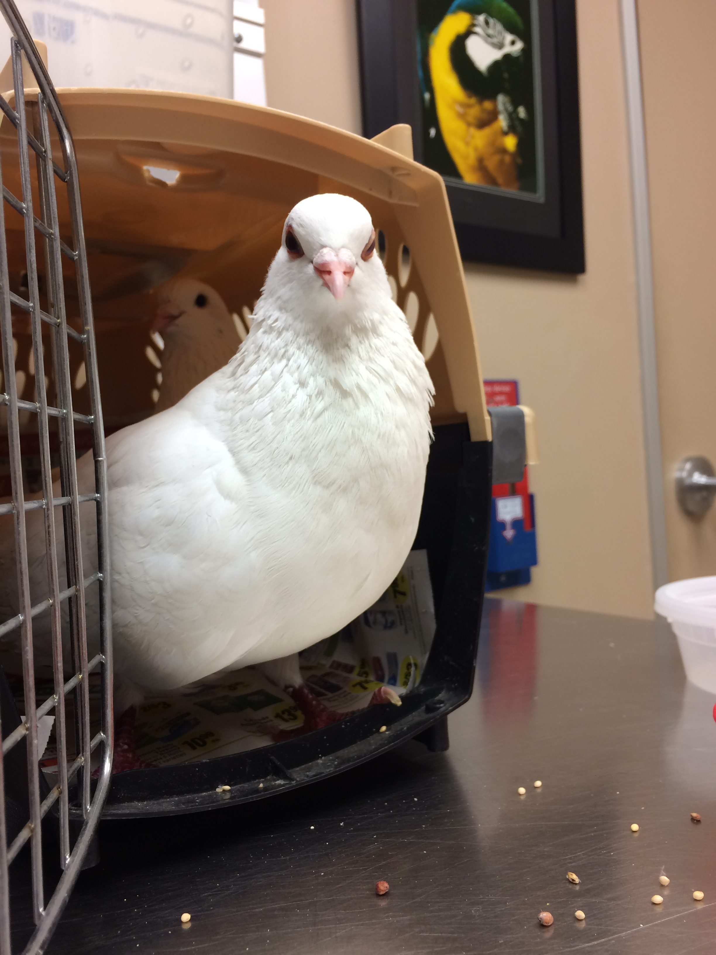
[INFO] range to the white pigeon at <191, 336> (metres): 0.507
